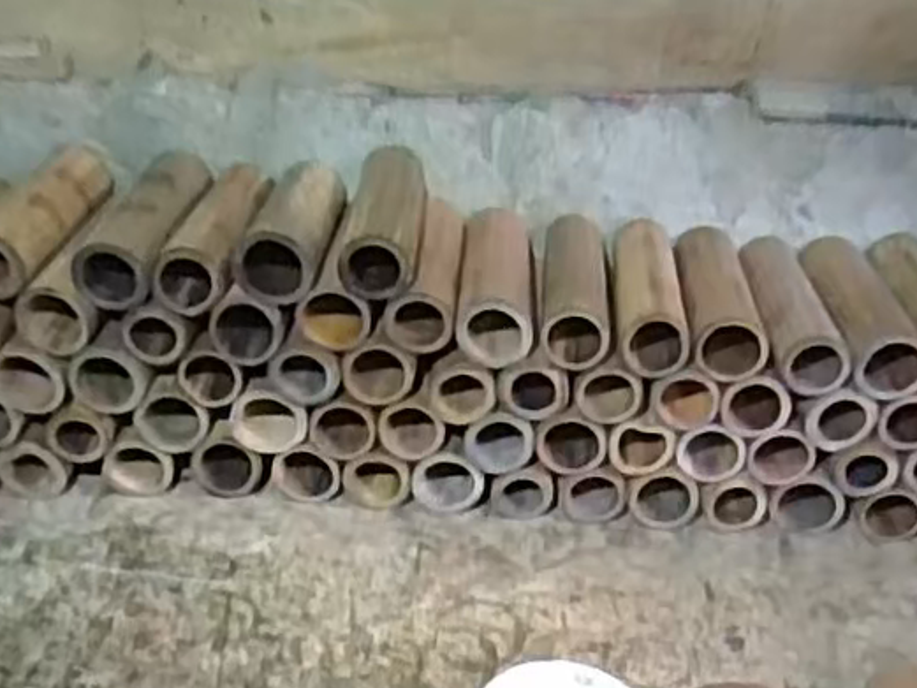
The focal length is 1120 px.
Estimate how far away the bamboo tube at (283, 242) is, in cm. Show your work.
Edges: (318, 162), (262, 301)
True size ≈ 11.7 cm
Size in pixels = √((318 − 262)² + (301 − 162)²) = 150 px
Depth = focal length × true size / size in pixels = 1120 × 11.7 / 150 = 87.4 cm
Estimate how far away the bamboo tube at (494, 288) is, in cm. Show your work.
Edges: (495, 208), (494, 369)
True size ≈ 12.9 cm
Size in pixels = √((495 − 494)² + (369 − 208)²) = 161 px
Depth = focal length × true size / size in pixels = 1120 × 12.9 / 161 = 89.7 cm
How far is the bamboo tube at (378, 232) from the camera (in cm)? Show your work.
Edges: (396, 146), (371, 300)
True size ≈ 12.2 cm
Size in pixels = √((396 − 371)² + (300 − 146)²) = 156 px
Depth = focal length × true size / size in pixels = 1120 × 12.2 / 156 = 87.6 cm
